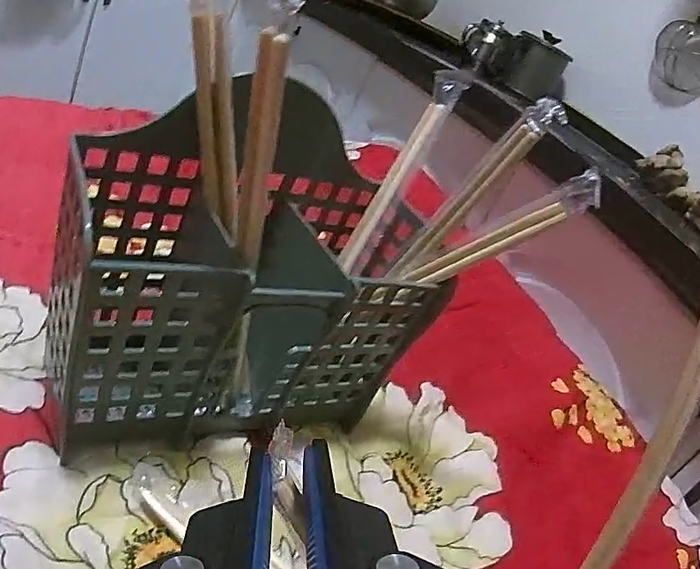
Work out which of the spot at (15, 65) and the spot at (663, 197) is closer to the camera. The nearer one is the spot at (663, 197).
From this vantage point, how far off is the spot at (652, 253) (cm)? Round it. The depth is 48 centimetres.
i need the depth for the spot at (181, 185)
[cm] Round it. Depth: 24 centimetres.
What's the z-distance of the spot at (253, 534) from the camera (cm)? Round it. Depth: 8 centimetres.
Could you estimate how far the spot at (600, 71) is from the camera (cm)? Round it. Estimated at 112 centimetres.
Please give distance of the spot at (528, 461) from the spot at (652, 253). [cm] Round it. 27 centimetres
